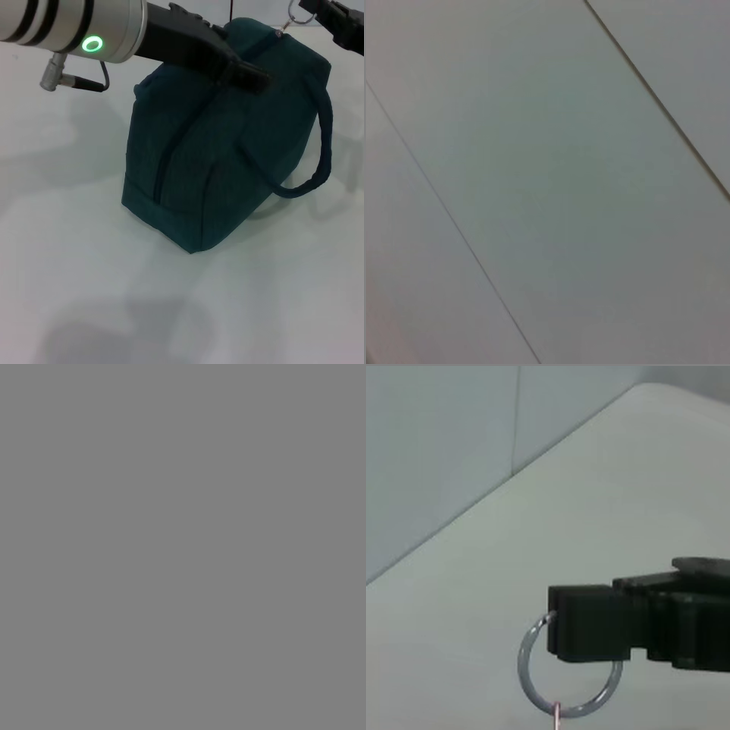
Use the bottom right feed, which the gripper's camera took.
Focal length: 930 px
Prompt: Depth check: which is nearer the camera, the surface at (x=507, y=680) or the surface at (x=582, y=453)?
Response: The surface at (x=507, y=680).

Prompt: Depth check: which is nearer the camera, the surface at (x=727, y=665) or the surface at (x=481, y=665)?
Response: The surface at (x=727, y=665).

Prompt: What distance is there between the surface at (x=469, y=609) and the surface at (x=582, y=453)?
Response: 7.9 inches.

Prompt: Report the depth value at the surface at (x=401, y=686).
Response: 20.3 inches.

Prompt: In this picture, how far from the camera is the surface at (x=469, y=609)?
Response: 22.4 inches.

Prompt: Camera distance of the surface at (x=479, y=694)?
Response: 20.3 inches.

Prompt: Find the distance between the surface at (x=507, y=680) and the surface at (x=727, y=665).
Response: 11.4 inches.

